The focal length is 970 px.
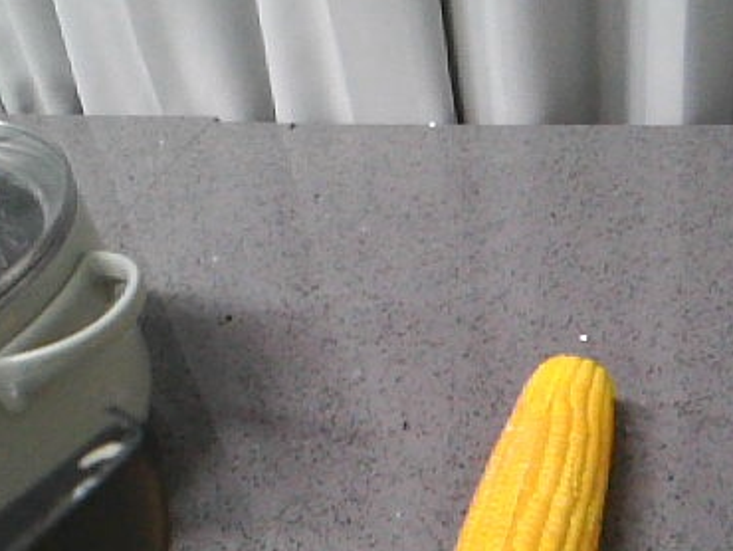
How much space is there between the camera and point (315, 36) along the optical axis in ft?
2.40

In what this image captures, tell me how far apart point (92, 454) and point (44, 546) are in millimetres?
13

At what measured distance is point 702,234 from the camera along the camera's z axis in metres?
0.57

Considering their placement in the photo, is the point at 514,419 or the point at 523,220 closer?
the point at 514,419

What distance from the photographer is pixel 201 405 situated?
1.699 ft

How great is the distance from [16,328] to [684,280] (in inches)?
13.61

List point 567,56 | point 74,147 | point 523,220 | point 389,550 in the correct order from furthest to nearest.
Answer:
point 74,147
point 567,56
point 523,220
point 389,550

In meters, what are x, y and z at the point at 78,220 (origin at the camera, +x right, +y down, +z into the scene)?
(-0.122, -0.024, 0.429)

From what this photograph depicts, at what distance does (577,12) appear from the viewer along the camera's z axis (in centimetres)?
68.4

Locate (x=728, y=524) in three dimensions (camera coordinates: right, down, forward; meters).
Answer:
(0.150, 0.103, 0.399)

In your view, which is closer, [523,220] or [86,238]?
[86,238]

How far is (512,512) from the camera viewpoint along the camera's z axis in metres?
0.36

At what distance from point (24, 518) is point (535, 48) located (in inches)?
25.52

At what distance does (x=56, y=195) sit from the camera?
442 mm

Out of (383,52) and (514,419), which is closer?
(514,419)

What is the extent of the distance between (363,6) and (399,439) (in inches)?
13.92

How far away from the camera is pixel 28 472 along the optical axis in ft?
1.30

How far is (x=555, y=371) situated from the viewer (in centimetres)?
43.3

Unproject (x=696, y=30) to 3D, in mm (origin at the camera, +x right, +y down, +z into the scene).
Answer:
(228, -169, 646)

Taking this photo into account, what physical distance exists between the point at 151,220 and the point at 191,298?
107 mm

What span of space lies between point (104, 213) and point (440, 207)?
24.0cm

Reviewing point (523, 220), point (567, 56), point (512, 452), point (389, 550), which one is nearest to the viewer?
point (512, 452)

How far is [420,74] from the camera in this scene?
72.3cm
